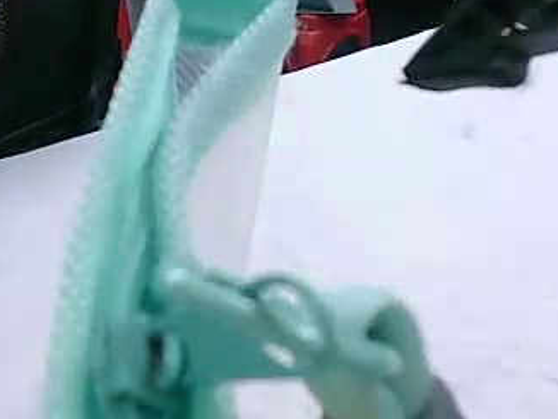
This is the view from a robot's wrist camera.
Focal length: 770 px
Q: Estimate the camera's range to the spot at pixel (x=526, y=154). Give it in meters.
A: 0.548 m
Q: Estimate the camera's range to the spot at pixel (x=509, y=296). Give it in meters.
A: 0.418 m
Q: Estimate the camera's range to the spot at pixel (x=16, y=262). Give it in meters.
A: 0.420 m
